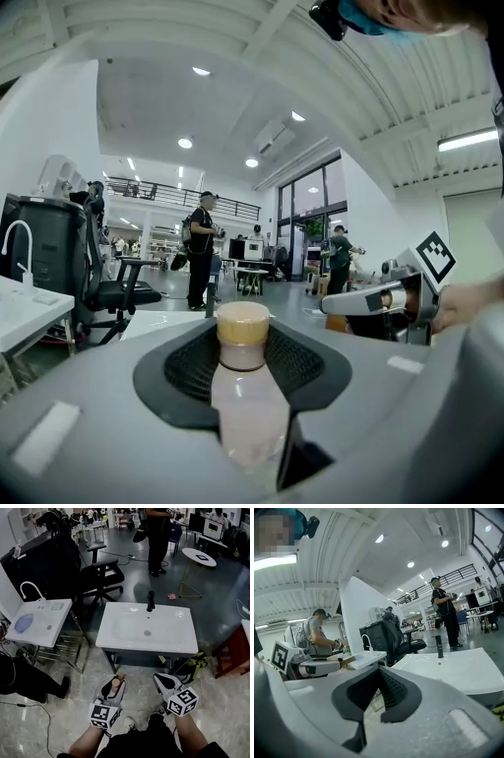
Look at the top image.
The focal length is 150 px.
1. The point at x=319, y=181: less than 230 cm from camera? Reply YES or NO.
NO
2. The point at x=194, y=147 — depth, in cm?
474.3 cm
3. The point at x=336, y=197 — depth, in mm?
4325 mm
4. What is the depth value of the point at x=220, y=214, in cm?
600.0 cm
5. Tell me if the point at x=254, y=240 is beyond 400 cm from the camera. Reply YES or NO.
NO
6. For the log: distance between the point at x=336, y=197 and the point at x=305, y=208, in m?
1.311 m
